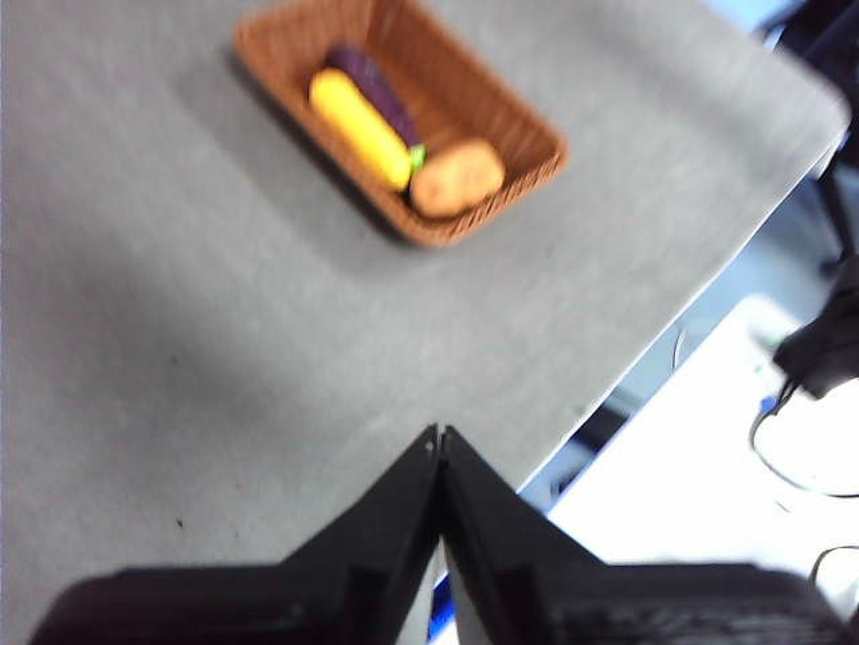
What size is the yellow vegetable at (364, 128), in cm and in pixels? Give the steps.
Actual size ≈ 12.7 cm
Edges: (314, 75), (409, 176)
Size in pixels = √((409 − 314)² + (176 − 75)²) = 139 px
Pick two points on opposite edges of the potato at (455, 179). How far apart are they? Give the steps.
Actual size ≈ 5.4 cm
Edges: (442, 152), (469, 206)
Size in pixels = √((469 − 442)² + (206 − 152)²) = 60 px
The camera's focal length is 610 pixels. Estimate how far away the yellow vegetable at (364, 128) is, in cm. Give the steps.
Distance = focal length × actual size ÷ size in pixels = 610 × 12.7 ÷ 139 = 55.7 cm
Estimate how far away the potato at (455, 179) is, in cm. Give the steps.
Distance = focal length × actual size ÷ size in pixels = 610 × 5.4 ÷ 60 = 54.9 cm
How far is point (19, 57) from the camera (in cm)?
55.1
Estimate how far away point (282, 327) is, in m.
0.49
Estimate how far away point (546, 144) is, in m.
0.57
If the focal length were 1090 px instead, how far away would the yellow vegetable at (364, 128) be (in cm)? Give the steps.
Distance = focal length × actual size ÷ size in pixels = 1090 × 12.7 ÷ 139 = 99.6 cm
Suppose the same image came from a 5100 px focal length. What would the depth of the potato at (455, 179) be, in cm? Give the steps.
Distance = focal length × actual size ÷ size in pixels = 5100 × 5.4 ÷ 60 = 459.0 cm
